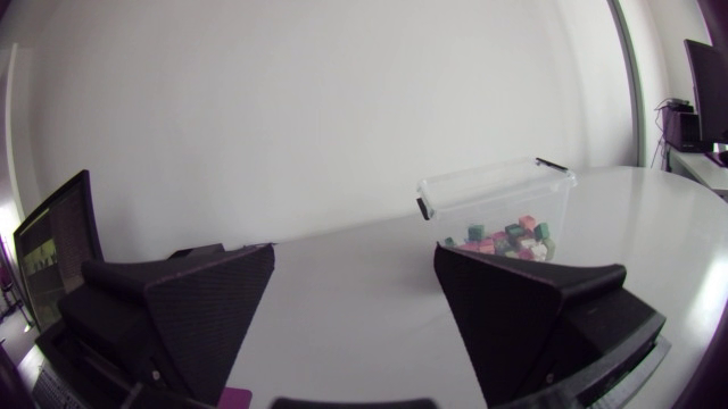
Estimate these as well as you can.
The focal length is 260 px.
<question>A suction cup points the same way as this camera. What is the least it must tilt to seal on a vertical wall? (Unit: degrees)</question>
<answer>19 degrees.</answer>
